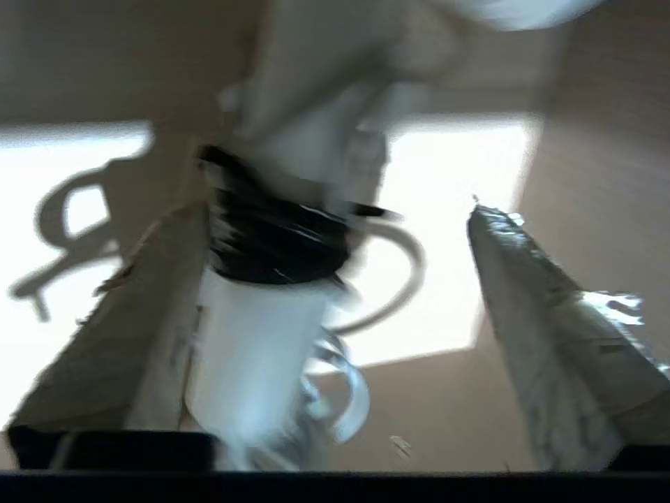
Query: How far into the scene is the point at (232,30), counting from the camera?
Result: 152 mm
Query: How far into the scene is the point at (394,197), counting from the camera?
Result: 207 mm
Query: How far into the scene is the point at (412,193), counting from the camera?
Result: 208 mm
Query: How far into the scene is the point at (83,103), counting from the camera?
Result: 152 mm
Query: How far into the scene is the point at (532,44), counting from the camera?
Result: 194 mm
Query: How far into the scene is the point at (474,181), counting from the camera?
Result: 216 mm
